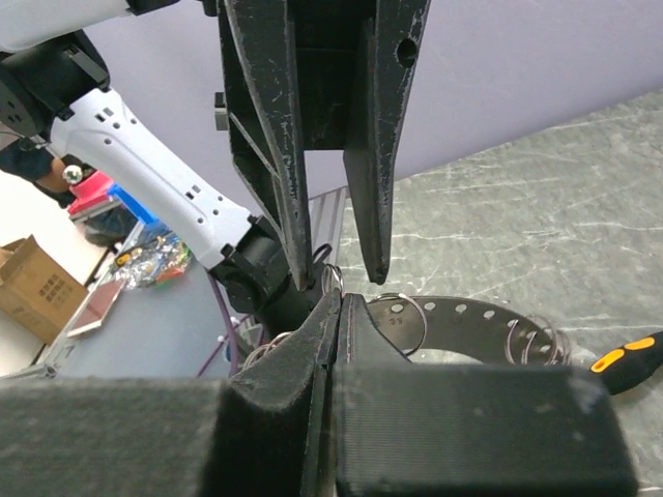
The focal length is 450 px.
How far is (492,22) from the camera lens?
1.928 ft

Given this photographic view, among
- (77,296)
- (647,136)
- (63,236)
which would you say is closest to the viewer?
(647,136)

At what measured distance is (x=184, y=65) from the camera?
0.671 m

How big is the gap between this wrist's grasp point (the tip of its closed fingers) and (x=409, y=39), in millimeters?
92

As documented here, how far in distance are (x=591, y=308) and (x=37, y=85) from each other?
532 millimetres

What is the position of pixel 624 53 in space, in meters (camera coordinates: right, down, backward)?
(0.408, -0.272, -0.592)

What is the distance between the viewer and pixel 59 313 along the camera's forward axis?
2.519 m

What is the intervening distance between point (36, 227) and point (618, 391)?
3177mm

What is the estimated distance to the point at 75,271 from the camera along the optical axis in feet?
9.539

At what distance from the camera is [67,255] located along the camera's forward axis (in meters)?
2.906

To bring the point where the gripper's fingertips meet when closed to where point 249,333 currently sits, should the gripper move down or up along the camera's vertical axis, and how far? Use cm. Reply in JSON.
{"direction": "down", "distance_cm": 9.3}

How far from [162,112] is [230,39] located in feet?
2.006

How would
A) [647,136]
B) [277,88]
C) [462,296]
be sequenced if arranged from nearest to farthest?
[277,88] → [462,296] → [647,136]

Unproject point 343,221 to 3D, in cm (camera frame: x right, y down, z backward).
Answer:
(2.0, -4.3, -71.4)

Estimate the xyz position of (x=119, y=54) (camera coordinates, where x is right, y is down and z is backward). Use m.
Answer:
(-0.306, -0.282, -0.669)

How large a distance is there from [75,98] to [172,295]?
1.387ft

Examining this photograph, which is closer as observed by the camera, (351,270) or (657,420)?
(657,420)

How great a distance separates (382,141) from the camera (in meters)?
0.155

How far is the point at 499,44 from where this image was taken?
603 millimetres

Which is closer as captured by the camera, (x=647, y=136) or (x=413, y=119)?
(x=647, y=136)

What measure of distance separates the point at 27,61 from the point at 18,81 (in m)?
0.020

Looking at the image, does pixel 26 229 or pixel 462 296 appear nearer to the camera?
pixel 462 296

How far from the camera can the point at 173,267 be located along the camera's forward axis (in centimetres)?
81.9

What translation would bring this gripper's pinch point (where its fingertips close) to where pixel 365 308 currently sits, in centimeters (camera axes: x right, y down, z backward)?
(0.4, -0.2, 2.5)

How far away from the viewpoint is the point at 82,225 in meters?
1.489

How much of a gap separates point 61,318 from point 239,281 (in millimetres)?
2481

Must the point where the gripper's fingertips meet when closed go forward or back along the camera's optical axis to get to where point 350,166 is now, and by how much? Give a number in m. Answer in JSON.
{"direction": "forward", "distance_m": 0.036}
